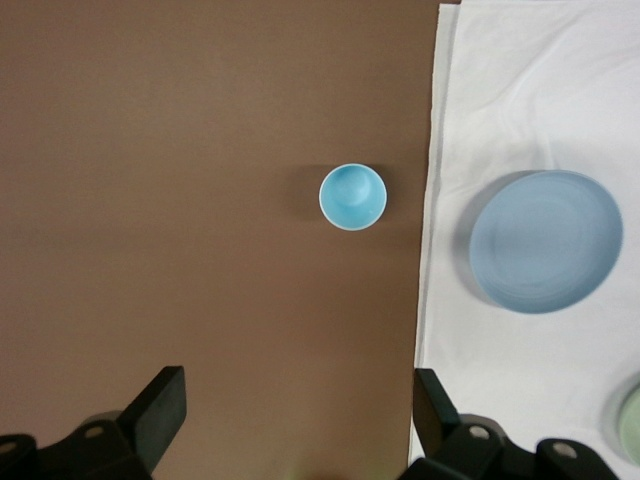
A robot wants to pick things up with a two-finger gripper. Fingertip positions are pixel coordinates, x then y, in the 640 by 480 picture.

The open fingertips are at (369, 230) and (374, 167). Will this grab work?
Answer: Yes

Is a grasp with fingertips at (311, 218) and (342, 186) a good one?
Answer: Yes

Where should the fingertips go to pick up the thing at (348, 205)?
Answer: [[318, 185], [366, 229]]

